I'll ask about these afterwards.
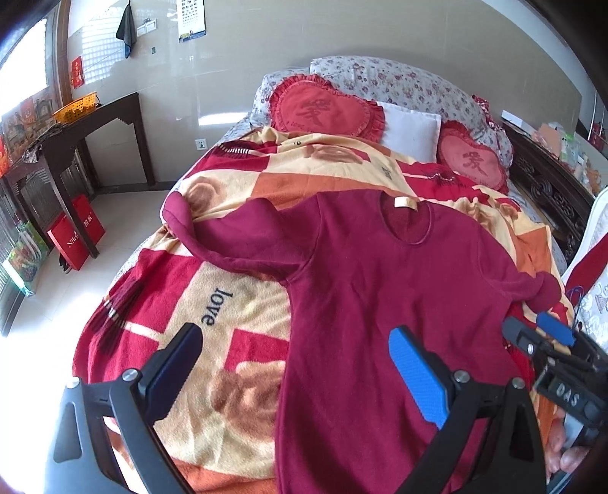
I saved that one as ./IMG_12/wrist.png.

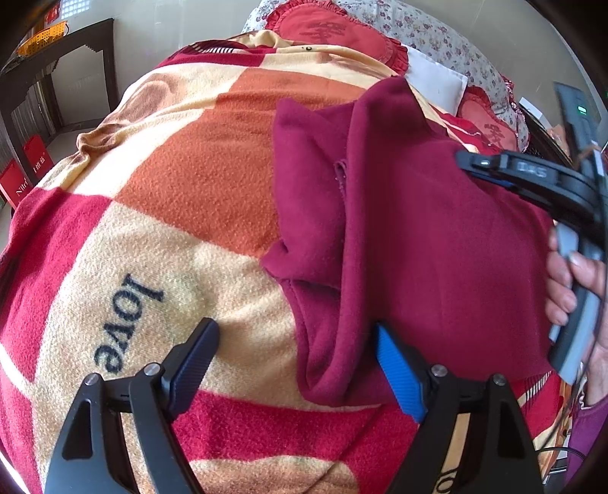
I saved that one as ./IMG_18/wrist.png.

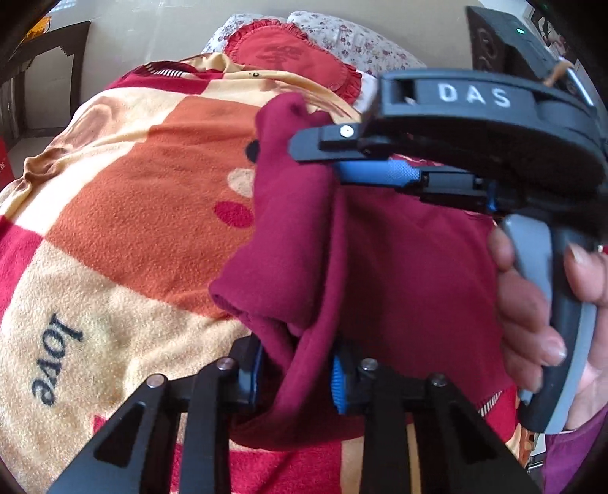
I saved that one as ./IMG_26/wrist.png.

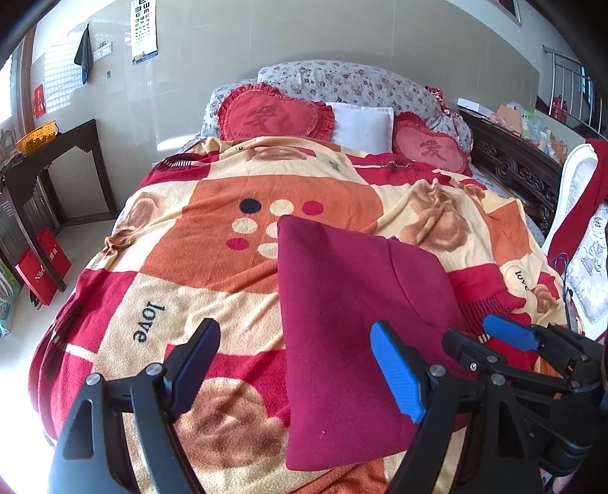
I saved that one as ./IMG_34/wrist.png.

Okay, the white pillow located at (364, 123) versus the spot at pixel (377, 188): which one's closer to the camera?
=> spot at pixel (377, 188)
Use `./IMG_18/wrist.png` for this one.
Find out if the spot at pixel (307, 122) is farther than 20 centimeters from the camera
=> no
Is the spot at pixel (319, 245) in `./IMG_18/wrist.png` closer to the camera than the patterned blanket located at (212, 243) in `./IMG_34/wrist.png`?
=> yes
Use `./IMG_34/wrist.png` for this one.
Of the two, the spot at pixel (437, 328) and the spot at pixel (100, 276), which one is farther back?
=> spot at pixel (100, 276)
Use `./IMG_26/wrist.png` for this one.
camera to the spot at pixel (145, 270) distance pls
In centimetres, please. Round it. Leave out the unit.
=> 12
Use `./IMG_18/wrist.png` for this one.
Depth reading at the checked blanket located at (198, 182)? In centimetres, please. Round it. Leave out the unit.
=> 13
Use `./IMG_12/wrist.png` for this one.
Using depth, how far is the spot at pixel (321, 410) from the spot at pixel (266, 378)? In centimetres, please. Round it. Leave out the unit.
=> 7
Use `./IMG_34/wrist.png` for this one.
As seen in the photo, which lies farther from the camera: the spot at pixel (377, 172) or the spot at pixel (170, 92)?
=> spot at pixel (170, 92)
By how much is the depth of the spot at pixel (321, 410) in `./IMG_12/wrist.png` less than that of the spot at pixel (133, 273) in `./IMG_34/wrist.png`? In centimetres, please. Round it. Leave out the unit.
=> 5
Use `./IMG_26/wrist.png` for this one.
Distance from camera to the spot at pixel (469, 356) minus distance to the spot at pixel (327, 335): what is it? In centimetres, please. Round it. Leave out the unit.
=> 6
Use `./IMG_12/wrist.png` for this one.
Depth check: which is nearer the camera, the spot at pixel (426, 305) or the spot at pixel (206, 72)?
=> spot at pixel (426, 305)
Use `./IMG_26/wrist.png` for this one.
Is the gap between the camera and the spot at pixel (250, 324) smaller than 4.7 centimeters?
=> no
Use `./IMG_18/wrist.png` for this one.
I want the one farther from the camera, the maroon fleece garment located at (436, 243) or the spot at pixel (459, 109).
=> spot at pixel (459, 109)
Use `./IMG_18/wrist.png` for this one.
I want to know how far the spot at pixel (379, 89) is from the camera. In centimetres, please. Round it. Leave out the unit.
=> 13
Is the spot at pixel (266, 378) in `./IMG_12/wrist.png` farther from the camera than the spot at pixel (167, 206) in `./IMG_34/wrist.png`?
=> no
